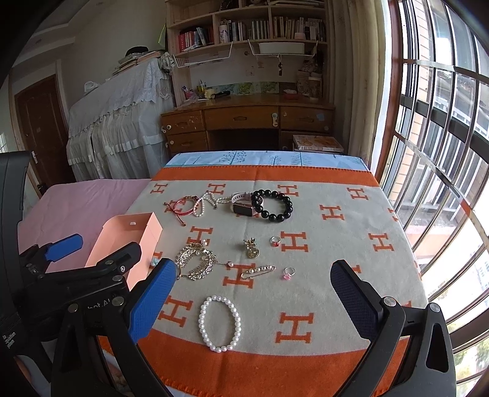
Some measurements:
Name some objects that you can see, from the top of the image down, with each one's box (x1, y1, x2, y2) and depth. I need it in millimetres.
wooden desk: [161, 94, 334, 155]; 1092 mm
book: [293, 135, 344, 153]; 870 mm
black bead bracelet: [251, 189, 293, 222]; 354 mm
ring: [283, 267, 296, 280]; 270 mm
white pearl bracelet: [198, 295, 241, 353]; 194 mm

